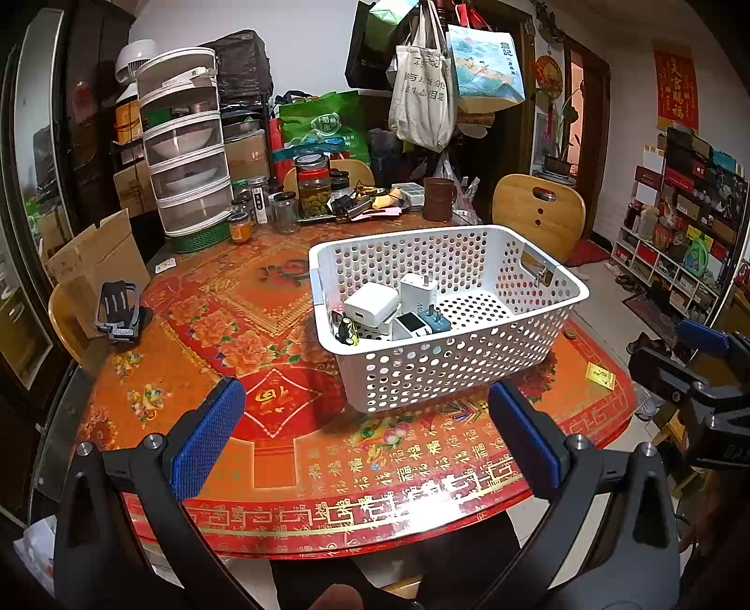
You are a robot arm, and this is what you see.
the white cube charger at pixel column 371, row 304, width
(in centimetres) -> 6.8 centimetres
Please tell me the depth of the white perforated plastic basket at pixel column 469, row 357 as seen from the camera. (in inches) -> 10.3 inches
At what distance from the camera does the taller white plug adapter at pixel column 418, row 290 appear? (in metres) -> 0.396 metres
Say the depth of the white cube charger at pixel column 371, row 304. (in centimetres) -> 37.1 centimetres
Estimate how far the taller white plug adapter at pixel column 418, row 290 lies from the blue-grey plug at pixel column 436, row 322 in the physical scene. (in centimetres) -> 6.5 centimetres
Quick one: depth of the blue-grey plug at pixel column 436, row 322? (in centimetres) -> 34.6 centimetres
